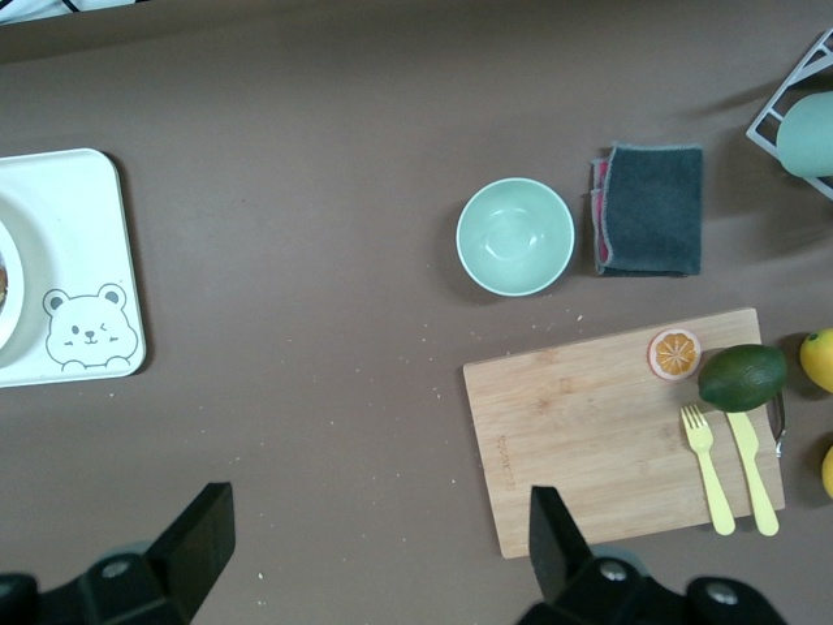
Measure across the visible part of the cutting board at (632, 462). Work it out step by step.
True span: about 23.5 cm
Opposite edges: (608, 337), (646, 532)
Apparent span = sqrt((646 - 608)^2 + (532 - 337)^2) = 199 px
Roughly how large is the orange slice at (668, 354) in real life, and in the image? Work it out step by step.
True span: about 5.7 cm
Opposite edges: (648, 354), (700, 354)
Apparent span = 700 - 648 = 52 px
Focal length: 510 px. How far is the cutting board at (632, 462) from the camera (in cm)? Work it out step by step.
Distance from the camera = focal length * true span / apparent span = 510 * 23.5 / 199 = 60.2 cm
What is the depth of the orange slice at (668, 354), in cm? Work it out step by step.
Distance from the camera = focal length * true span / apparent span = 510 * 5.7 / 52 = 55.9 cm
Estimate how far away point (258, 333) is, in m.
0.59
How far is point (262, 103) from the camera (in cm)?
56.7
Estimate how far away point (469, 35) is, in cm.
54.9
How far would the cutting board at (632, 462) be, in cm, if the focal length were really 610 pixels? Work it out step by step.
Distance from the camera = focal length * true span / apparent span = 610 * 23.5 / 199 = 72.0 cm
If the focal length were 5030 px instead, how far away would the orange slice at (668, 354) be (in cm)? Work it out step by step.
Distance from the camera = focal length * true span / apparent span = 5030 * 5.7 / 52 = 551.4 cm
